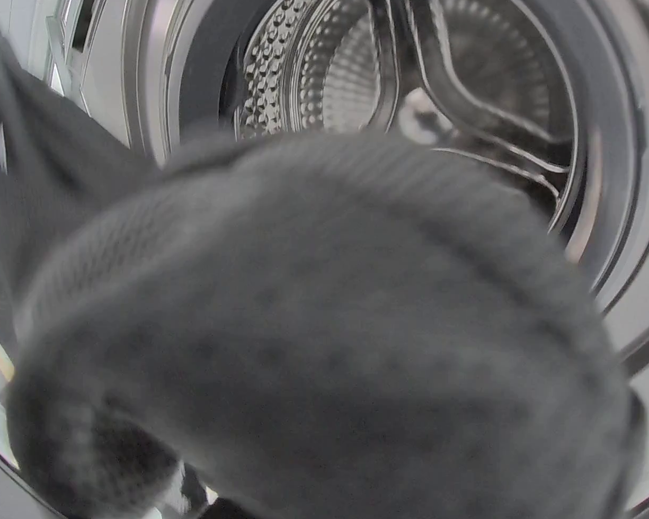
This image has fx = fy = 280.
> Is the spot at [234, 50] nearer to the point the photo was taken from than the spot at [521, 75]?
yes
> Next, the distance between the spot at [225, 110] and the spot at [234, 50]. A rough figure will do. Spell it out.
six centimetres
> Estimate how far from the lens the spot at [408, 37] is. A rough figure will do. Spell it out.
twenty-nine centimetres
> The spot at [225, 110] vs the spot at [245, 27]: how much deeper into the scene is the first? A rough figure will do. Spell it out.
seven centimetres
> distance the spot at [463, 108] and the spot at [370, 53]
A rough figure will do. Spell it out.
sixteen centimetres
